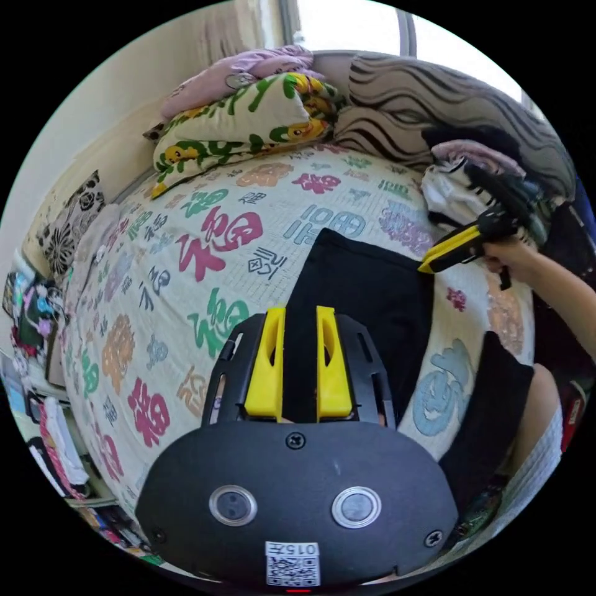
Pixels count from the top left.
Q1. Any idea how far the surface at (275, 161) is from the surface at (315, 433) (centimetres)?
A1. 86.1

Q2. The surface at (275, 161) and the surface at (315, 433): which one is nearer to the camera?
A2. surface at (315, 433)

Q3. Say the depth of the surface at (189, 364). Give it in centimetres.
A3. 28.3

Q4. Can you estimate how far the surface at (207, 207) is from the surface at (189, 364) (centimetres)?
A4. 49.6

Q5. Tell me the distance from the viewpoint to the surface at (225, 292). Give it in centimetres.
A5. 33.4

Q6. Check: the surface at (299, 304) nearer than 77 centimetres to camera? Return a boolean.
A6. true

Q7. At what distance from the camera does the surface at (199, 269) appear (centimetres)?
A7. 36.9

